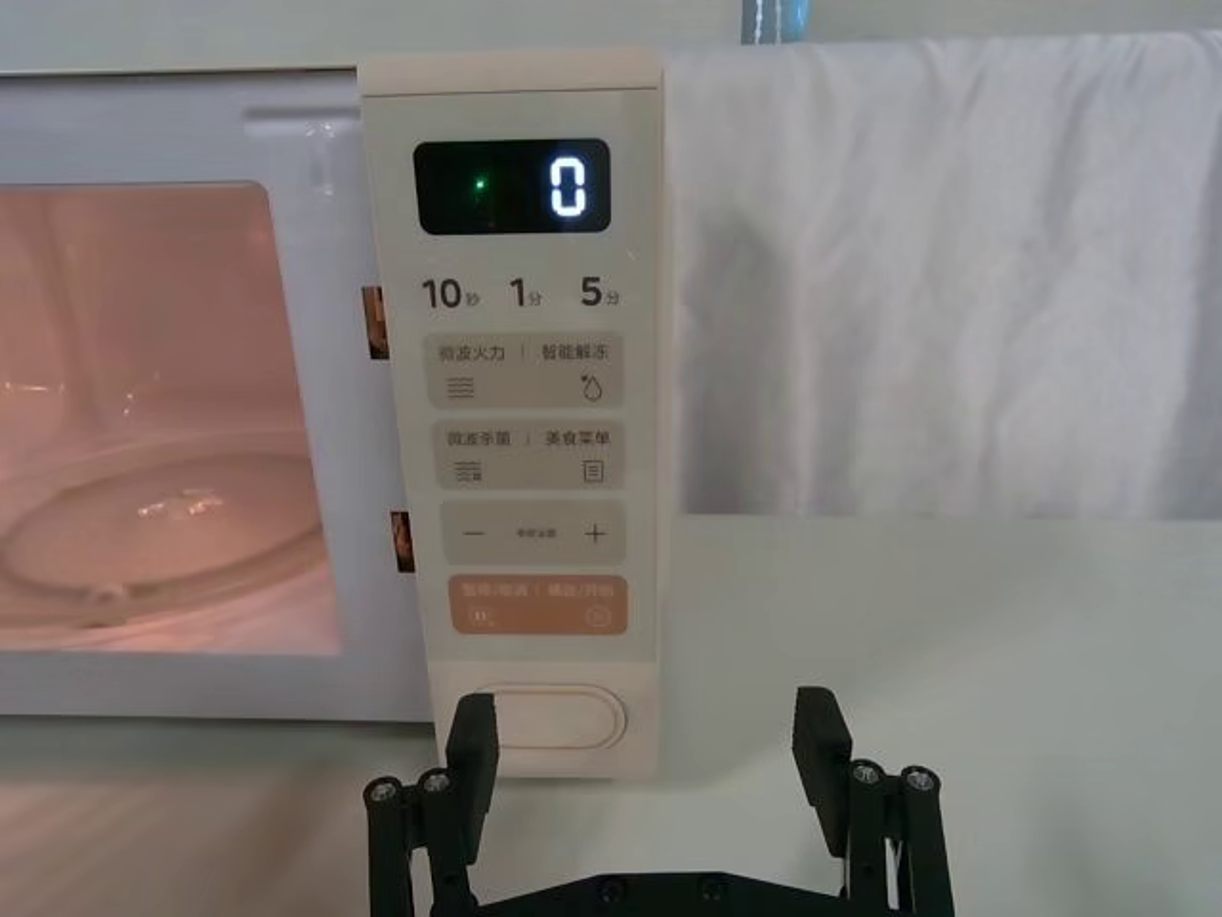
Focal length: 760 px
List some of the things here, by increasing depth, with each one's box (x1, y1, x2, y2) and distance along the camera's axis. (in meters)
- glass turntable plate: [0, 432, 325, 629]; 0.382 m
- white cloth: [666, 34, 1222, 518]; 0.524 m

